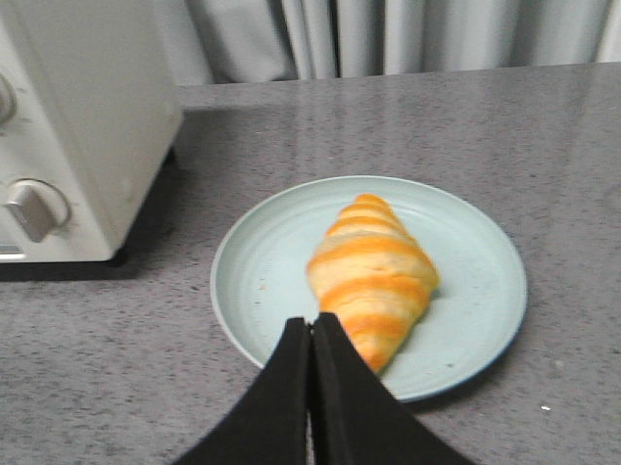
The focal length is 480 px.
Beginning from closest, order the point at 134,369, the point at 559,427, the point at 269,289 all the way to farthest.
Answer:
the point at 559,427 < the point at 134,369 < the point at 269,289

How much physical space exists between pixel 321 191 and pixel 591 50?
45.1 centimetres

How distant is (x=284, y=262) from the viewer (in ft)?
1.165

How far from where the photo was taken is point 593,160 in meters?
0.428

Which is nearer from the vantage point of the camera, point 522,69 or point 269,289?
point 269,289

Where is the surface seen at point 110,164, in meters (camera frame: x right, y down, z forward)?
(-0.135, -0.046, 0.326)

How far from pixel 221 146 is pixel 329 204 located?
169 mm

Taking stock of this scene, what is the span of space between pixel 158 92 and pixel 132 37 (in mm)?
56

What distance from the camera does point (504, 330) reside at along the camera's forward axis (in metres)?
0.280

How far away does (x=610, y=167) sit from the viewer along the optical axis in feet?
1.367

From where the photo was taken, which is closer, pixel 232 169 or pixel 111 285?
pixel 111 285

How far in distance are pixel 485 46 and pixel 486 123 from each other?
0.162 metres

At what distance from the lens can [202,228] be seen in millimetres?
398

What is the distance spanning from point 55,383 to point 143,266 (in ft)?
0.332

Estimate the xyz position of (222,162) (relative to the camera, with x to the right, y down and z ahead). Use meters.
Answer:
(-0.087, -0.069, 0.476)

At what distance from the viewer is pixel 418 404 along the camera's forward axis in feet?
0.871

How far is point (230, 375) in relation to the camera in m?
0.290

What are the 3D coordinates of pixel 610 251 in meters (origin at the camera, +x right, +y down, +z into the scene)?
(0.214, 0.013, 0.343)

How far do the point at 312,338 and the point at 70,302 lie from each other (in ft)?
0.986

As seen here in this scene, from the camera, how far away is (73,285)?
35.8 cm

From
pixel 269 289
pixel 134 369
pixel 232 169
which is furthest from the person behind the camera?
pixel 232 169

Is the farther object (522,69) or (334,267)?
(522,69)

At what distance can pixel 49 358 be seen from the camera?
0.309 meters
